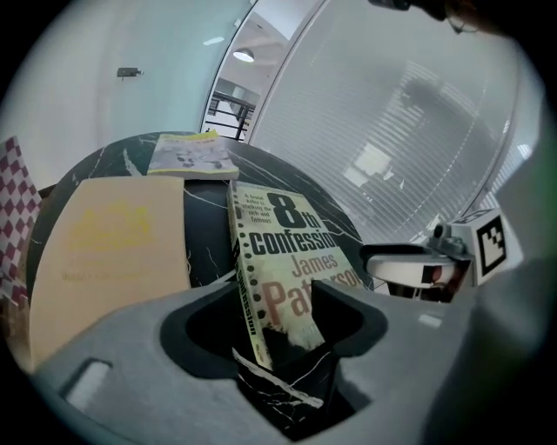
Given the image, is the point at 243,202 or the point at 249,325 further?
the point at 243,202

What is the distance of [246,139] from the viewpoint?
2.476 ft

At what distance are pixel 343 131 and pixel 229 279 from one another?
0.64 meters

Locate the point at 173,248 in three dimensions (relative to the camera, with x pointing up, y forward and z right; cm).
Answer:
(-2.3, 9.0, -8.7)

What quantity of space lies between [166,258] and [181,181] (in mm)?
113

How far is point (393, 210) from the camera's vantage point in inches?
16.85

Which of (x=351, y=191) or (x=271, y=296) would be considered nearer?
(x=271, y=296)

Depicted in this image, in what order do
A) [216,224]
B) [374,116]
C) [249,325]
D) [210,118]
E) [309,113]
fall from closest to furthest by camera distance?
[249,325] < [216,224] < [374,116] < [309,113] < [210,118]

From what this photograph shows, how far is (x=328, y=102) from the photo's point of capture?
447mm

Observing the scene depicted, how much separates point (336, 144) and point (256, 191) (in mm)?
481

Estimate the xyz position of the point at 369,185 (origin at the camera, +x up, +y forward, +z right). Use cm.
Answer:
(14.3, 46.5, 36.7)

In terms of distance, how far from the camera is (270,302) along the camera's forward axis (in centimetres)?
10.6

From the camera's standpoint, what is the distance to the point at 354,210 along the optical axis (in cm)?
52.8

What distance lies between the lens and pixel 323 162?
0.55 m

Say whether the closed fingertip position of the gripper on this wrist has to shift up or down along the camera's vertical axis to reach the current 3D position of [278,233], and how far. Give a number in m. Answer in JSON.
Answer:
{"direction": "up", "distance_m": 0.036}

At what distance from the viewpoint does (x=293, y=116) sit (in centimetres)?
56.1

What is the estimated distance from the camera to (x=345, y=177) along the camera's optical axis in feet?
1.69

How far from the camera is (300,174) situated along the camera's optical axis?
21.64 inches

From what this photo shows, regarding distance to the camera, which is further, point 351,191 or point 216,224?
point 351,191

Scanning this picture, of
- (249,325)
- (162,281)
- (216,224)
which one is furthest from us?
(216,224)

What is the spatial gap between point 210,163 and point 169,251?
0.25m

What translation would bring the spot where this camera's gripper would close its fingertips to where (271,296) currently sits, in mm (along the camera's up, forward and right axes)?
(-17, 1, -15)

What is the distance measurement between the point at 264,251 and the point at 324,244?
10.5 cm

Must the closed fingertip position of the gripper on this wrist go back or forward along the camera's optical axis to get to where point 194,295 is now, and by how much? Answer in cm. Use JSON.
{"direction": "back", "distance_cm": 5.0}

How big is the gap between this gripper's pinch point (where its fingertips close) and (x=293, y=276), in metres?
0.03

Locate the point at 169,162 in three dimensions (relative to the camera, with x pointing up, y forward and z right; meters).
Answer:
(0.120, 0.208, -0.224)

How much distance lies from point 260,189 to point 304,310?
7.92 inches
